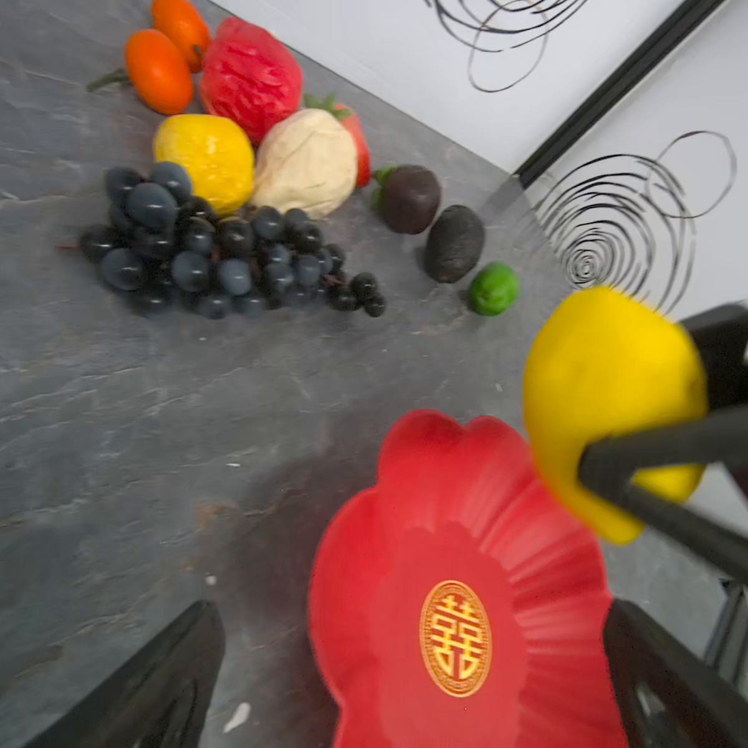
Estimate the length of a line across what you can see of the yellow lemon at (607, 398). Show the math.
Actual size ≈ 7.1 cm
Edge pixels: (556, 495), (654, 312)
Size in the image = √((654 - 556)² + (495 - 312)²) = 208 px
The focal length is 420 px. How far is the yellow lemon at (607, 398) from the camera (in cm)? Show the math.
Distance = focal length × actual size / size in the image = 420 × 7.1 / 208 = 14.3 cm
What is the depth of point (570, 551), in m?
0.318
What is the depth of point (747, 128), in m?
0.602
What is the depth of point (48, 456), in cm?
17.5
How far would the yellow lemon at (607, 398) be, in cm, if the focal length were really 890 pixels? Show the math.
Distance = focal length × actual size / size in the image = 890 × 7.1 / 208 = 30.4 cm
